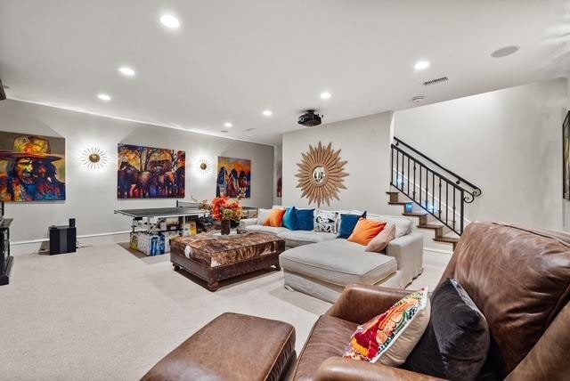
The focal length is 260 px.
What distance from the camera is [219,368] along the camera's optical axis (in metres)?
1.14

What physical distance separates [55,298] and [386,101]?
503 centimetres

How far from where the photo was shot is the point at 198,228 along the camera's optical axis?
559 centimetres

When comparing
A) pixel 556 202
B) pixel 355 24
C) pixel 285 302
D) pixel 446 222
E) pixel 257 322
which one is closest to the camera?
pixel 257 322

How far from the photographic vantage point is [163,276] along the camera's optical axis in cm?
345

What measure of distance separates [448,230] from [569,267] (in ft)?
14.5

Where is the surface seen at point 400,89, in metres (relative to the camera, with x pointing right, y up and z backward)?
(1.64, 1.44, -3.70)

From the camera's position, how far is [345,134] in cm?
545

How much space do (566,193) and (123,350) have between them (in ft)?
16.2

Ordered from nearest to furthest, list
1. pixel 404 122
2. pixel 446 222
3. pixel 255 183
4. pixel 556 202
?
pixel 556 202, pixel 446 222, pixel 404 122, pixel 255 183

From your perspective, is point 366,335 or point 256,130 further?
point 256,130

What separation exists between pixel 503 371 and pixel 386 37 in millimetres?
2569

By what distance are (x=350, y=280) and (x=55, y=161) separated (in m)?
5.34

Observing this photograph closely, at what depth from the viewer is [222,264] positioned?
307 centimetres

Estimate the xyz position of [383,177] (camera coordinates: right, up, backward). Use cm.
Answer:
(185, 24, -488)

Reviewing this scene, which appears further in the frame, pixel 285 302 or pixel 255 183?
pixel 255 183

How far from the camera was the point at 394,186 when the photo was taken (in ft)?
17.0

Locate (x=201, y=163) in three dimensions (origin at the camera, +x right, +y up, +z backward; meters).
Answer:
(-2.13, 0.69, -6.65)

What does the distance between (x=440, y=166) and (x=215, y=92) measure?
14.0 ft

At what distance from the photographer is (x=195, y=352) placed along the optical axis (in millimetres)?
1246

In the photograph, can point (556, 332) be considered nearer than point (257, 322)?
Yes

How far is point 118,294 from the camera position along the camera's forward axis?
9.43ft

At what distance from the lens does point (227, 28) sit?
91.9 inches
